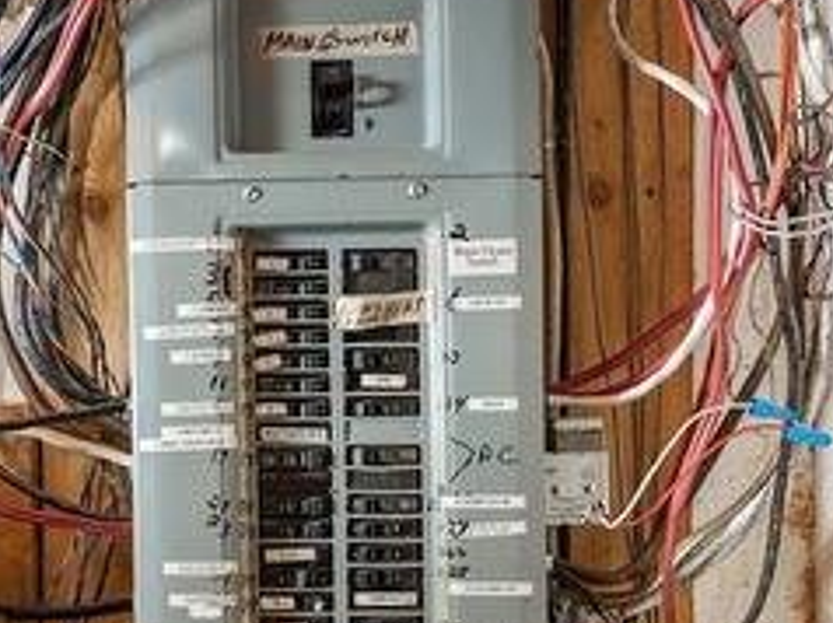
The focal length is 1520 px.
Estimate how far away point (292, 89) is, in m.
1.18
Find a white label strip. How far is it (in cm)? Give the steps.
Pixel: (341, 40)
Edges: (260, 43), (418, 40)
Apparent size = √((418 - 260)² + (43 - 40)²) = 158 px
Actual size ≈ 12.2 cm
Distance = focal length · actual size / apparent size = 1520 · 12.2 / 158 = 117.4 cm
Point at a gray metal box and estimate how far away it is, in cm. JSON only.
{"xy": [337, 400], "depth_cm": 117.3}
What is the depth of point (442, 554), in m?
1.16
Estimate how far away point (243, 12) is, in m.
1.18
